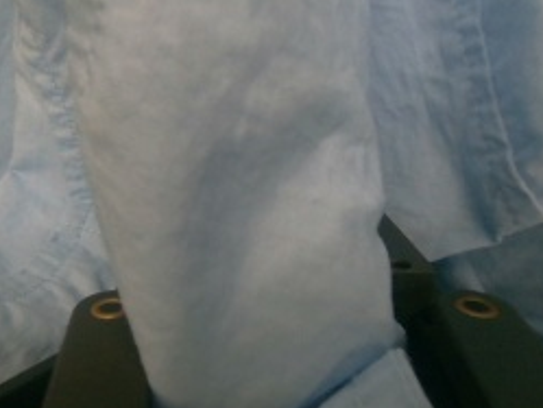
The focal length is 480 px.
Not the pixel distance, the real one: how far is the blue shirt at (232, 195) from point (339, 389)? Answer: 3.0 centimetres.
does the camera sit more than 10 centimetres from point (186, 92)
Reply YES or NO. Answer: NO.
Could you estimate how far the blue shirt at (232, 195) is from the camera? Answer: 6.0 centimetres.
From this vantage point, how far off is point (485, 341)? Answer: 7.3 centimetres.
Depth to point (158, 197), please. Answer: 5.7 centimetres.
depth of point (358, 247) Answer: 6.6 centimetres.
